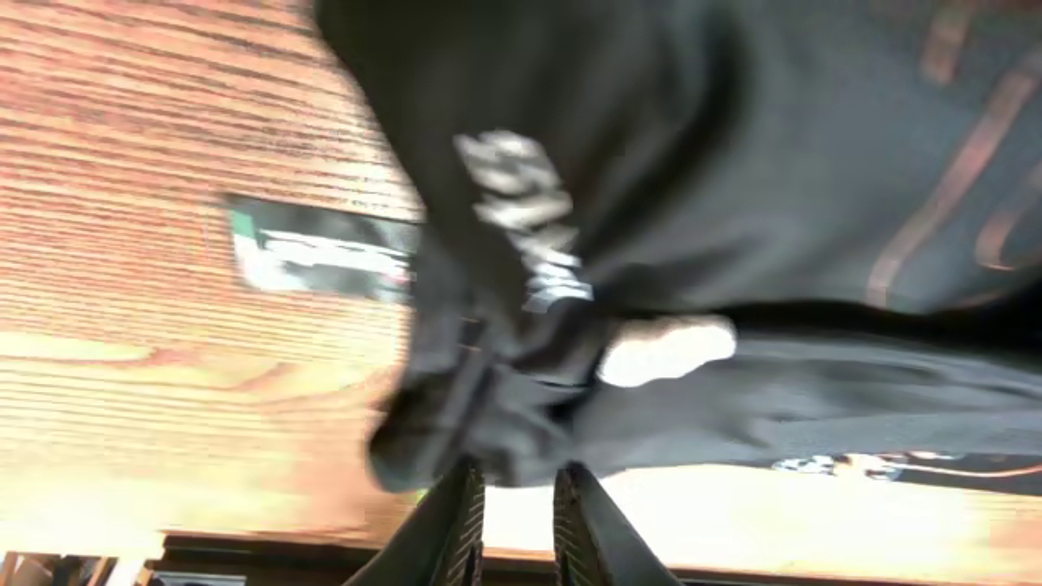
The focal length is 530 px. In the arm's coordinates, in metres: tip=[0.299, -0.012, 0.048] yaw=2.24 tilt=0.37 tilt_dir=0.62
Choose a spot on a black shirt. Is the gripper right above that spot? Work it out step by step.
Black shirt: at (733, 131)
Going straight down, the gripper lands at: (524, 262)
Gap right in the image ≈ 0.041 m
Gap up in the image ≈ 0.039 m
Image right, in the arm's axes = (cos(yaw), sin(yaw)) = (cos(2.24), sin(2.24)) = (-0.620, 0.784)
Image up, in the arm's axes = (-sin(yaw), cos(yaw)) = (-0.784, -0.620)
Move = gap right × image right + gap up × image up = 0.041 × (-0.620, 0.784) + 0.039 × (-0.784, -0.620) = (-0.056, 0.008) m
New position = tip + move = (0.299, -0.012) + (-0.056, 0.008) = (0.243, -0.004) m
Length of the move = √((-0.056)² + 0.008²) = 0.057 m
Lined up (within 0.02 m)? 0.057 ≥ 0.02, so no
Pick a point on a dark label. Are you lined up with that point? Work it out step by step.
Dark label: at (318, 249)
Going straight down, the gripper lands at: (524, 262)
Gap right in the image ≈ -0.052 m
Gap up in the image ≈ 0.002 m
Image right, in the arm's axes = (cos(yaw), sin(yaw)) = (cos(2.24), sin(2.24)) = (-0.620, 0.784)
Image up, in the arm's axes = (-sin(yaw), cos(yaw)) = (-0.784, -0.620)
Move = gap right × image right + gap up × image up = -0.052 × (-0.620, 0.784) + 0.002 × (-0.784, -0.620) = (0.031, -0.042) m
New position = tip + move = (0.299, -0.012) + (0.031, -0.042) = (0.330, -0.054) m
Length of the move = √(0.031² + (-0.042)²) = 0.052 m
Lined up (within 0.02 m)? 0.052 ≥ 0.02, so no
